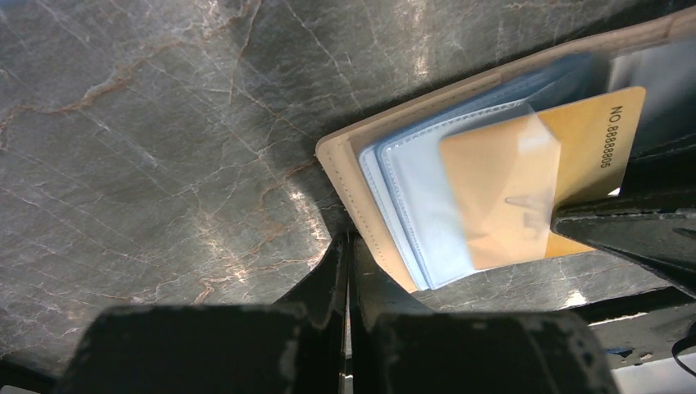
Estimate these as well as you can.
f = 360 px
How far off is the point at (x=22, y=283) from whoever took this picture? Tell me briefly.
Roughly 14.3 centimeters from the viewpoint.
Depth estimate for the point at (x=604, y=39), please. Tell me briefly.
That's 9.9 centimeters.
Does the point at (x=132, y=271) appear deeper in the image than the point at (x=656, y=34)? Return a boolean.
True
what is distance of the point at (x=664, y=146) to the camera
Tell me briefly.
Around 11.1 centimeters.
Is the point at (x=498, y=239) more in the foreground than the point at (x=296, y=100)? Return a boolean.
False
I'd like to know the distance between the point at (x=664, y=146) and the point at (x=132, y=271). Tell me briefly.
About 19.9 centimeters apart.
